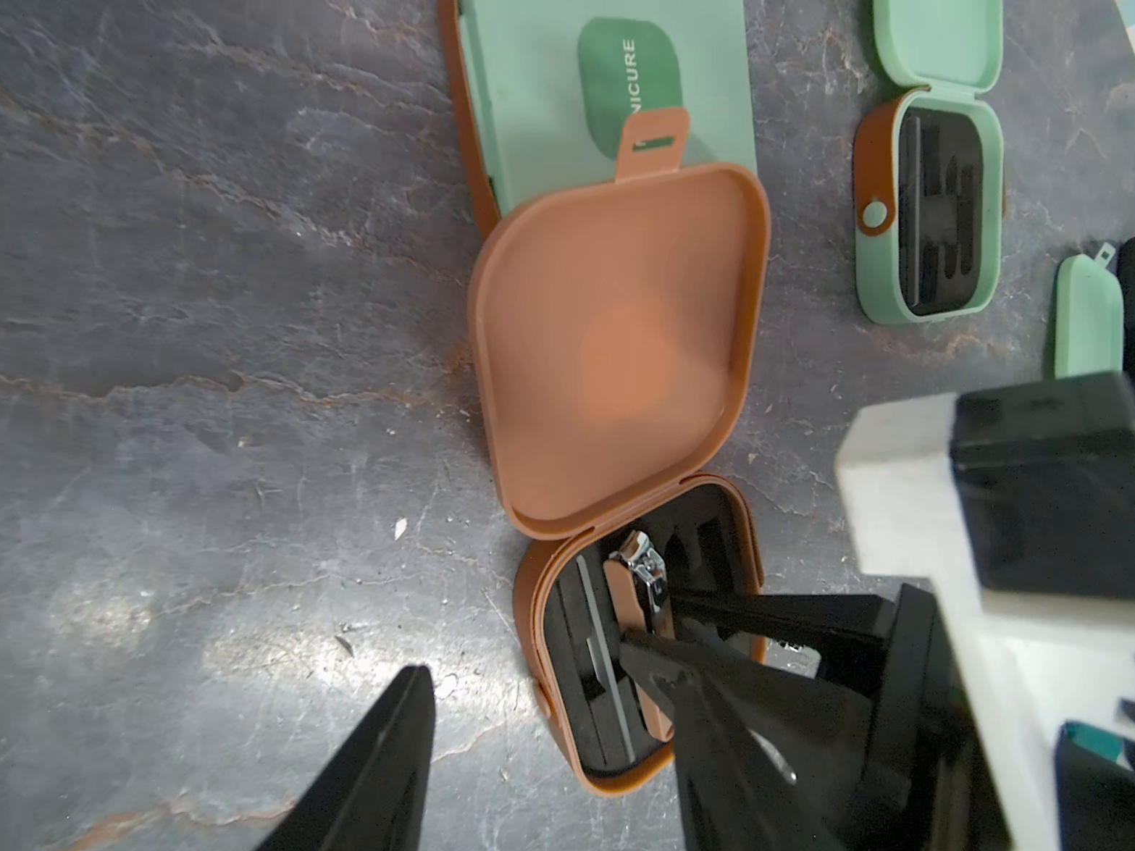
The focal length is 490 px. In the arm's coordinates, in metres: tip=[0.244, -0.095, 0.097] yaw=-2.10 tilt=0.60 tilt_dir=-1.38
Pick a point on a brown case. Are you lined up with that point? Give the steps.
Brown case: at (618, 279)
Going straight down, the gripper lands at: (435, 555)
Offset right in the image ≈ 0.048 m
Offset up in the image ≈ 0.087 m
Image right, in the arm's axes = (cos(yaw), sin(yaw)) = (cos(-2.10), sin(-2.10)) = (-0.505, -0.863)
Image up, in the arm's axes = (-sin(yaw), cos(yaw)) = (0.863, -0.505)
Move = offset right × image right + offset up × image up = 0.048 × (-0.505, -0.863) + 0.087 × (0.863, -0.505) = (0.051, -0.085) m
New position = tip + move = (0.244, -0.095) + (0.051, -0.085) = (0.295, -0.180) m
Distance to move = √(0.051² + (-0.085)²) = 0.099 m
Lined up (within 0.02 m)? 0.099 ≥ 0.02, so no
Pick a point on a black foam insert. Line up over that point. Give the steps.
Black foam insert: at (941, 146)
Going straight down, the gripper lands at: (435, 555)
Offset right in the image ≈ 0.276 m
Offset up in the image ≈ 0.175 m
Image right, in the arm's axes = (cos(yaw), sin(yaw)) = (cos(-2.10), sin(-2.10)) = (-0.505, -0.863)
Image up, in the arm's axes = (-sin(yaw), cos(yaw)) = (0.863, -0.505)
Move = offset right × image right + offset up × image up = 0.276 × (-0.505, -0.863) + 0.175 × (0.863, -0.505) = (0.012, -0.327) m
New position = tip + move = (0.244, -0.095) + (0.012, -0.327) = (0.256, -0.422) m
Distance to move = √(0.012² + (-0.327)²) = 0.327 m
Already lined up (within 0.02 m)? 0.327 ≥ 0.02, so no
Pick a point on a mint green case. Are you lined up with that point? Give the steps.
Mint green case: at (569, 64)
Going straight down, the gripper lands at: (435, 555)
Offset right in the image ≈ 0.037 m
Offset up in the image ≈ 0.148 m
Image right, in the arm's axes = (cos(yaw), sin(yaw)) = (cos(-2.10), sin(-2.10)) = (-0.505, -0.863)
Image up, in the arm's axes = (-sin(yaw), cos(yaw)) = (0.863, -0.505)
Move = offset right × image right + offset up × image up = 0.037 × (-0.505, -0.863) + 0.148 × (0.863, -0.505) = (0.109, -0.107) m
New position = tip + move = (0.244, -0.095) + (0.109, -0.107) = (0.353, -0.202) m
Distance to move = √(0.109² + (-0.107)²) = 0.153 m
Lined up (within 0.02 m)? 0.153 ≥ 0.02, so no
